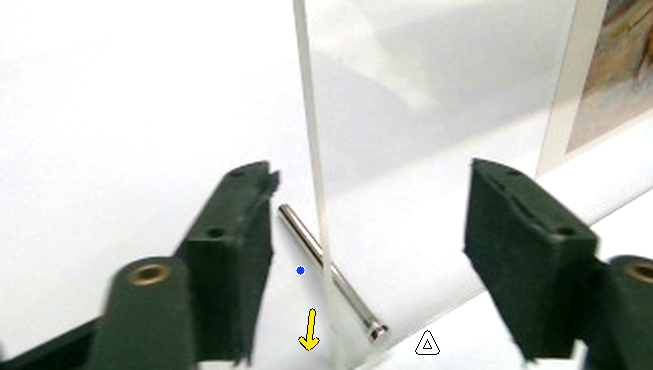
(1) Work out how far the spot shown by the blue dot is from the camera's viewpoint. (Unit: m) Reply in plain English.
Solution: The z-distance from the camera to the spot shown by the blue dot is 0.173 m.
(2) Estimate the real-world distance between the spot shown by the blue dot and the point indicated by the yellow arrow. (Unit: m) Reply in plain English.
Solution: The direct distance between the spot shown by the blue dot and the point indicated by the yellow arrow works out to 0.030 m.
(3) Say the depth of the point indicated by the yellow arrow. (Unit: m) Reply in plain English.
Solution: In this image, the depth of the point indicated by the yellow arrow is roughly 0.154 m.
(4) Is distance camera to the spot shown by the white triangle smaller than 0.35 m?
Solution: Yes
